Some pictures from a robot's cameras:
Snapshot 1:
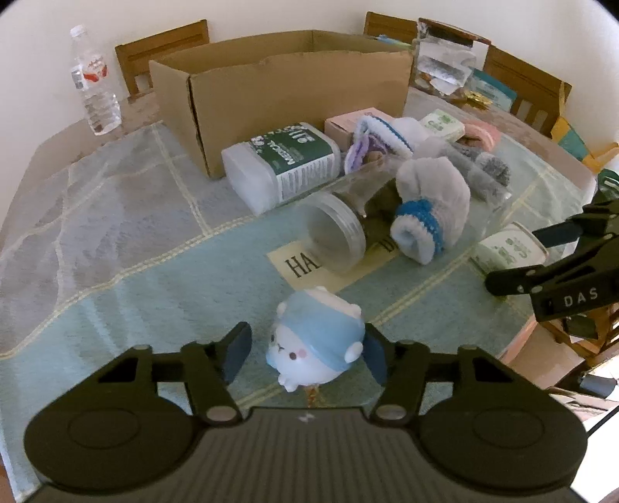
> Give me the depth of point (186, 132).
I'd say 244 mm.
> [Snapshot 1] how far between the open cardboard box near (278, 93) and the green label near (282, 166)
About 86 mm.
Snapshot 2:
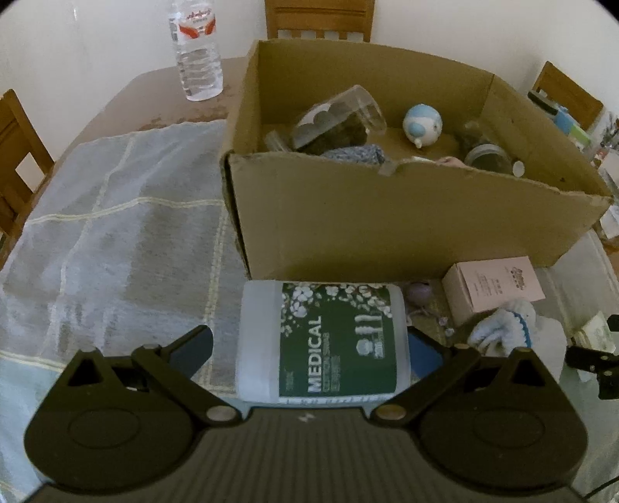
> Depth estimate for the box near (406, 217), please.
It's 131 mm away.
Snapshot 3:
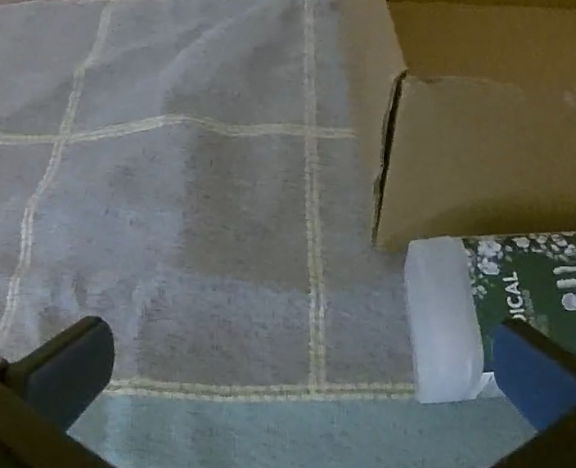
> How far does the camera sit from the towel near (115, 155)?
Roughly 312 mm from the viewpoint.
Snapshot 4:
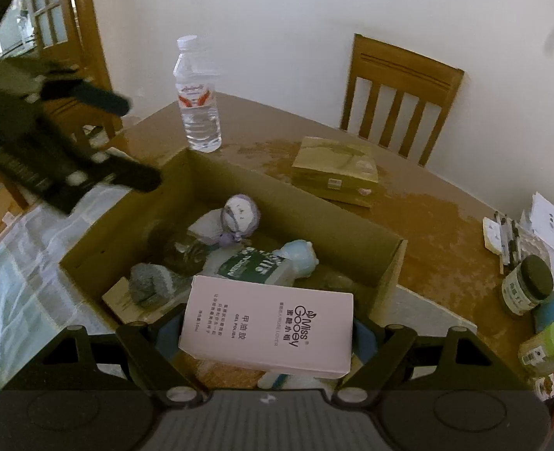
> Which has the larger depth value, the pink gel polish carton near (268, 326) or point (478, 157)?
The more distant is point (478, 157).
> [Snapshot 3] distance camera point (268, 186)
The camera is 300 mm from point (268, 186).
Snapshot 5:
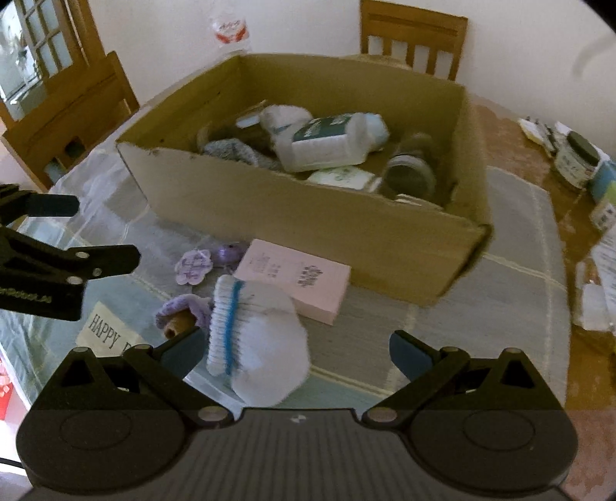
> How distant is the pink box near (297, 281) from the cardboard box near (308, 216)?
Estimated: 51 mm.
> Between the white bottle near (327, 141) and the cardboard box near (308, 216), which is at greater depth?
The white bottle is further away.
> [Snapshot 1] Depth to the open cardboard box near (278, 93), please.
Its depth is about 224 mm.
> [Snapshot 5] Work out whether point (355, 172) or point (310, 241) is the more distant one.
point (355, 172)
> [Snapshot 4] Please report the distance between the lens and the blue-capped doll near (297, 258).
Maybe 315 mm.
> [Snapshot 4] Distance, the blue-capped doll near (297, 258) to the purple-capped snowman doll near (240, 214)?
Just about 80 mm.
